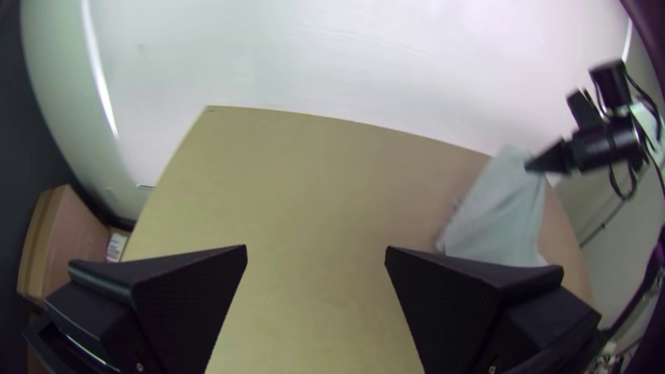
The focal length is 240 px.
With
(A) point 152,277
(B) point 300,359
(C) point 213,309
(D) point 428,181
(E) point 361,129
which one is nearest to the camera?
(A) point 152,277

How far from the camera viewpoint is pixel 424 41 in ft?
1.368

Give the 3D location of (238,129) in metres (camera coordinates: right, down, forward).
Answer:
(-0.170, -0.130, 0.488)

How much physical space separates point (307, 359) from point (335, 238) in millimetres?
182

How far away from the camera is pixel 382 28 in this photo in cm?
40.8

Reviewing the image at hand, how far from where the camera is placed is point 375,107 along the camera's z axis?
1.828 feet

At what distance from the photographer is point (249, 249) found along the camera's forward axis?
32.1cm

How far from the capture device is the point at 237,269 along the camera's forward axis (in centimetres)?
9.4

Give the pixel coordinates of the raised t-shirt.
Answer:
[499, 215]

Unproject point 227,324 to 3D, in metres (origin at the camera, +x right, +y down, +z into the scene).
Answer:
(-0.111, 0.166, 0.247)

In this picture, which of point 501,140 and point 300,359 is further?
point 501,140

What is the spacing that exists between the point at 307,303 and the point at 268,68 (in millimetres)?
476

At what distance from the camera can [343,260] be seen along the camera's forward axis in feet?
1.088

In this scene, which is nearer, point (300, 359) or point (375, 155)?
point (300, 359)

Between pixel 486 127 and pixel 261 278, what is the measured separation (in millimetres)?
708

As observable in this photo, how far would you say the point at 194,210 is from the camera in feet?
1.137

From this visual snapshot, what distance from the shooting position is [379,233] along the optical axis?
0.370m

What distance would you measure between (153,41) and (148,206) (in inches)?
16.22
